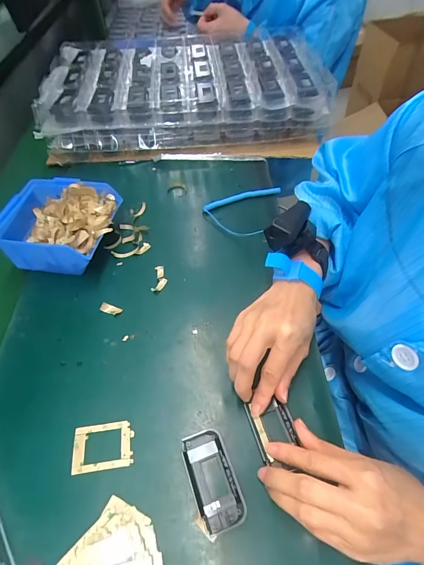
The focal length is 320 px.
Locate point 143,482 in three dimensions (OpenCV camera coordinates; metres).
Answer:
(-0.060, 0.176, 0.281)

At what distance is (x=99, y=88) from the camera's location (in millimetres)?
572

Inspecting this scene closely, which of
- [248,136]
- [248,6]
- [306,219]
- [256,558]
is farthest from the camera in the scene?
[248,6]

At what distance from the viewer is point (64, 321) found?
1.265ft

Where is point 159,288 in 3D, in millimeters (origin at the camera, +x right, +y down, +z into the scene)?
(-67, 8, 409)

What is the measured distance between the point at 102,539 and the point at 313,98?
2.119 feet

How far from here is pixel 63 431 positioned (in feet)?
1.015

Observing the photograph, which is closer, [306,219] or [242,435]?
[242,435]

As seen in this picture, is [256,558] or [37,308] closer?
[256,558]

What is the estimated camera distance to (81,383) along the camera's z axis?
337mm

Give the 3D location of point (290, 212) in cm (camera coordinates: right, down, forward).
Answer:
(9.0, -8.0, 36.4)

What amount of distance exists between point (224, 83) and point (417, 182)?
449mm

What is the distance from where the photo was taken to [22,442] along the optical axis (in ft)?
0.998

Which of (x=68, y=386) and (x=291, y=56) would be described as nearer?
(x=68, y=386)

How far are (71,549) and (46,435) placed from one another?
0.317 feet

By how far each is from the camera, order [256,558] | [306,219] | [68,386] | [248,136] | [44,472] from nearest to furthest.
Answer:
[256,558] < [44,472] < [68,386] < [306,219] < [248,136]

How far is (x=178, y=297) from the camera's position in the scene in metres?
0.402

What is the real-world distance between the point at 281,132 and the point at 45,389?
1.780 ft

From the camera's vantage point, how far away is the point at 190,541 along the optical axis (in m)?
0.256

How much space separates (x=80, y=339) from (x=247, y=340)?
19.9 centimetres

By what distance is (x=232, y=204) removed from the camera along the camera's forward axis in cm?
50.3

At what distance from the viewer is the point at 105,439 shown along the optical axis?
30.3cm

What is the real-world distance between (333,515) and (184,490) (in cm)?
12.2
